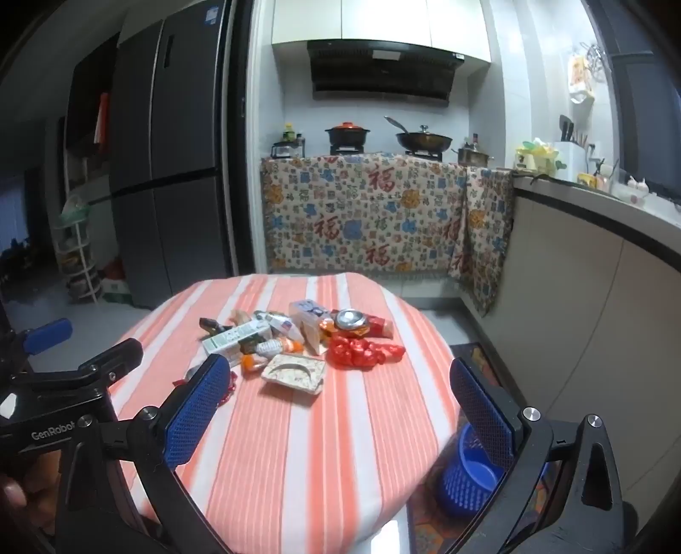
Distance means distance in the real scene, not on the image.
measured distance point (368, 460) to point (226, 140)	1261 mm.
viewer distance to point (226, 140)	1003 mm.
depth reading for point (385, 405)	346 mm.
